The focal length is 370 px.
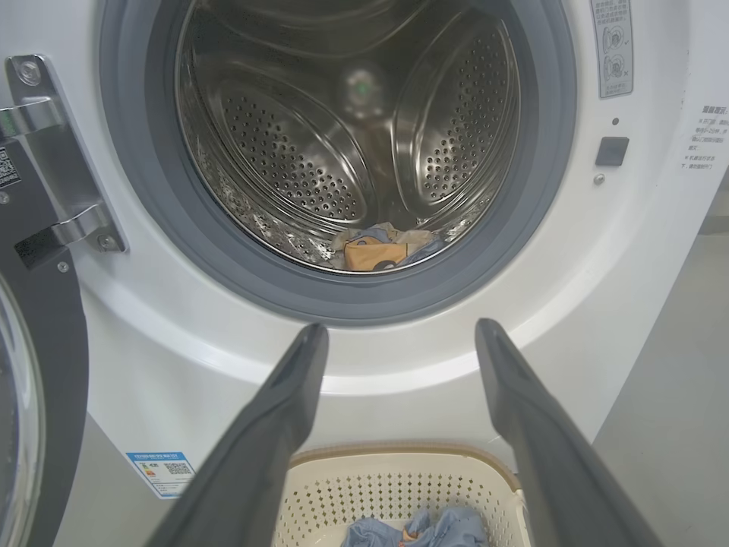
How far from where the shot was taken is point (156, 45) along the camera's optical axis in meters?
0.24

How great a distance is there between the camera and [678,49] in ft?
0.68

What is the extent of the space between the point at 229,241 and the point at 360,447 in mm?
263

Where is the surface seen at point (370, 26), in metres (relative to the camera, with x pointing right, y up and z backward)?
(0.008, 0.312, -0.463)

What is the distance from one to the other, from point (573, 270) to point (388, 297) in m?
0.17

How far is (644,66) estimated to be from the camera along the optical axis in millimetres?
223

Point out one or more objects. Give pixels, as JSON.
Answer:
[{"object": "steel drum", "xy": [290, 151]}]

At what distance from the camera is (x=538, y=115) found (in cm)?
24.7

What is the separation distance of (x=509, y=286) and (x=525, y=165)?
0.362 feet

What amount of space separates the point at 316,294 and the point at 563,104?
0.26 m

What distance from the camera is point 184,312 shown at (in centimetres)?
34.9

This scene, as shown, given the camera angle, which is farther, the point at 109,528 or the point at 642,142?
the point at 109,528

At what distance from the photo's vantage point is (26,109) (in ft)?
0.78

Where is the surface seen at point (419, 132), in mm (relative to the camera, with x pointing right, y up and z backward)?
(80, 205, -536)

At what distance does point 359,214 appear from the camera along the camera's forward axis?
0.61 metres

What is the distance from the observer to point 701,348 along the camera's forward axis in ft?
2.18

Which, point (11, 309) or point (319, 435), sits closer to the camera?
point (11, 309)

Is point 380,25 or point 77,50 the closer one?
point 77,50
